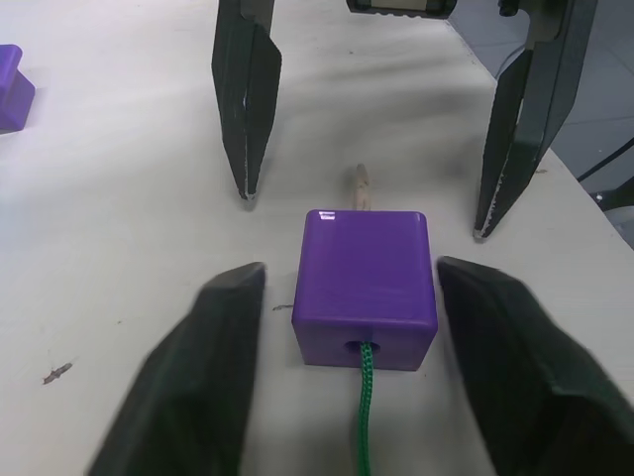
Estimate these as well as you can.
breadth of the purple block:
3 cm
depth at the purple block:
8 cm
